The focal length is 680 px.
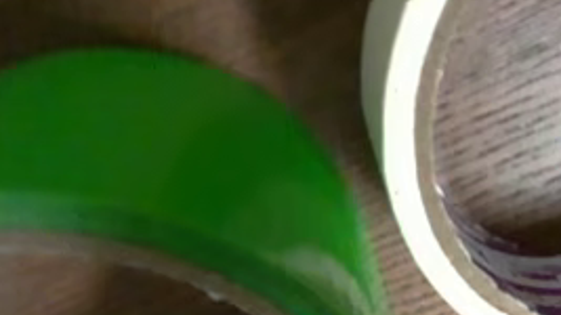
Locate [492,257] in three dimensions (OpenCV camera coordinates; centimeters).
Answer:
(3.6, 1.7, 11.5)

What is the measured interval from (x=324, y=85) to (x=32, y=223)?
0.195 feet

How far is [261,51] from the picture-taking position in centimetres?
11.0

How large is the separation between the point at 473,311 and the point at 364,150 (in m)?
0.03

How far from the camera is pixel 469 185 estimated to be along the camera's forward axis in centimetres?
12.0

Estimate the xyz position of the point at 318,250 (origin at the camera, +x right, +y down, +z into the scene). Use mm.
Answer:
(4, 11, 79)

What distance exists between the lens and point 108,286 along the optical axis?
0.421 ft

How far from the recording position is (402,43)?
0.08 meters

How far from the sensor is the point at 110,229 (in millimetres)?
65

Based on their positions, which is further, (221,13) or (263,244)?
(221,13)

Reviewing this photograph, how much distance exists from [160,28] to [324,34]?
2.6 cm

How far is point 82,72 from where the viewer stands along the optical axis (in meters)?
0.10

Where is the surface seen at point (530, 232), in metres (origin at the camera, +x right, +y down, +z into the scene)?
(0.046, 0.014, 0.124)

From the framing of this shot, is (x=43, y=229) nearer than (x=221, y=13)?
Yes

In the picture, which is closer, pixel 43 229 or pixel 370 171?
pixel 43 229

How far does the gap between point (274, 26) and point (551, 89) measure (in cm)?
4.7

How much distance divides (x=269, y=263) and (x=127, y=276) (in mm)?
66

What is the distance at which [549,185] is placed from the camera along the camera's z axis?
0.12 metres

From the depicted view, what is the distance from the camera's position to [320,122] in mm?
115

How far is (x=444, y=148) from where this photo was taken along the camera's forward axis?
118 millimetres
